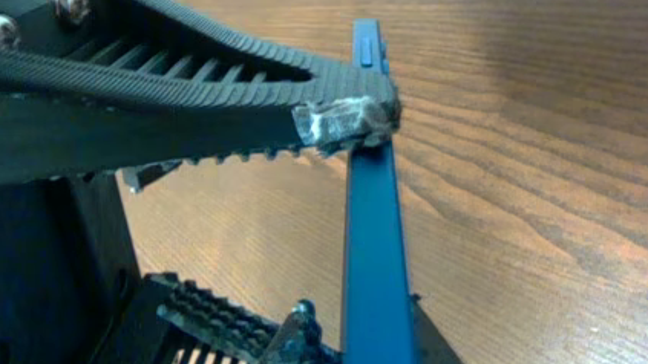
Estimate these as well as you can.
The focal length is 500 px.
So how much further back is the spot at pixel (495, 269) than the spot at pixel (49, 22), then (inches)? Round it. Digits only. 7
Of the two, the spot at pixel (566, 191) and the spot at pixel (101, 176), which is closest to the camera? spot at pixel (101, 176)
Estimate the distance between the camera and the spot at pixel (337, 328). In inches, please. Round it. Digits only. 14
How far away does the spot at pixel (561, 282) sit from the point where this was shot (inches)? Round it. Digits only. 10
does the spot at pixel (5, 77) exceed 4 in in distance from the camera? No
